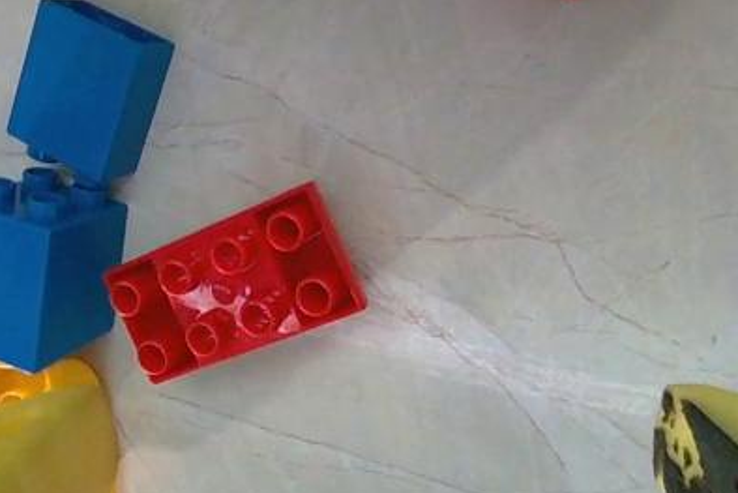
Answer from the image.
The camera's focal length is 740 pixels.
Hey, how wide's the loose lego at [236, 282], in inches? 1.2 inches
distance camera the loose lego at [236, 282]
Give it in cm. 17.4 centimeters
